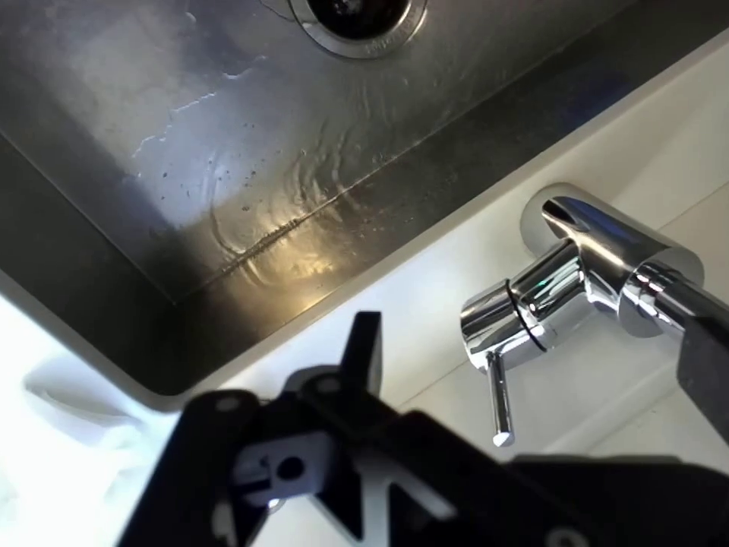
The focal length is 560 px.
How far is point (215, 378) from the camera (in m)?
0.359
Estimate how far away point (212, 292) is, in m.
0.480
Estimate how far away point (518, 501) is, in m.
0.075
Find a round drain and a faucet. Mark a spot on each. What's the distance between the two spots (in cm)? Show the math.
Round drain: at (358, 27), depth ~ 45.5 cm
Faucet: at (612, 270), depth ~ 29.3 cm
Gap across the image ~ 25.2 cm
Depth gap = 45.5 - 29.3 = 16.2 cm
Distance = sqrt(gap across the image**2 + depth gap**2) = sqrt(25.2**2 + 16.2**2) = 30.0 cm
